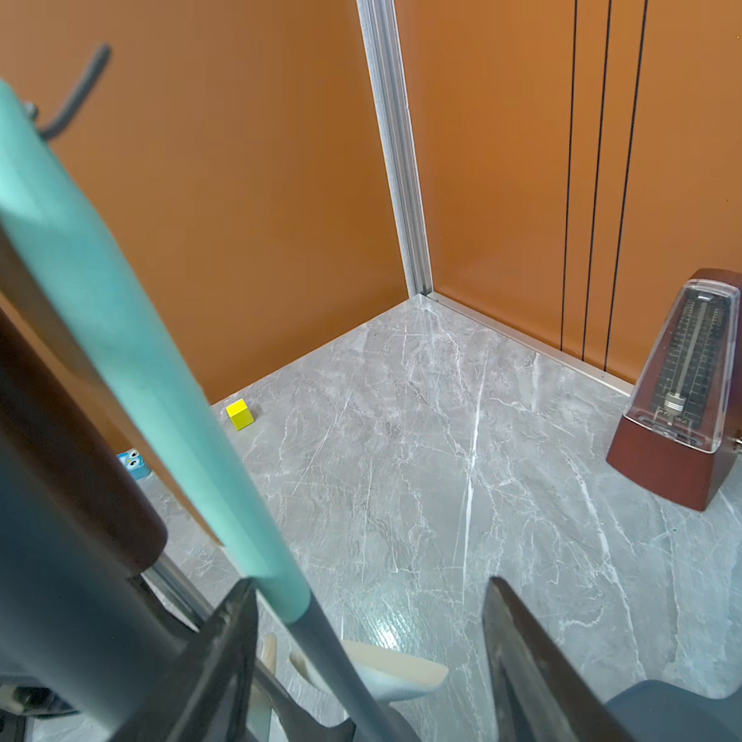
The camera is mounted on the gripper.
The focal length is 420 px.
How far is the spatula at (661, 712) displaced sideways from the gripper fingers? 7.7 inches to the right
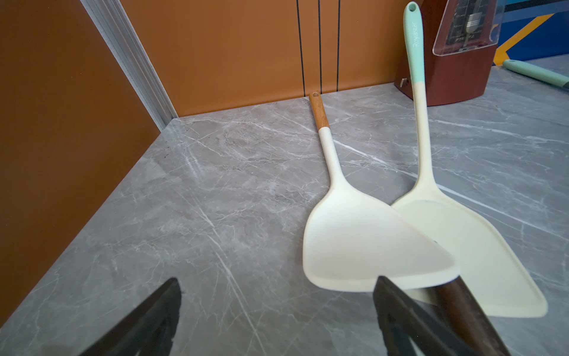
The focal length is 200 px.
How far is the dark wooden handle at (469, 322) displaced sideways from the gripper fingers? 4.4 inches to the right
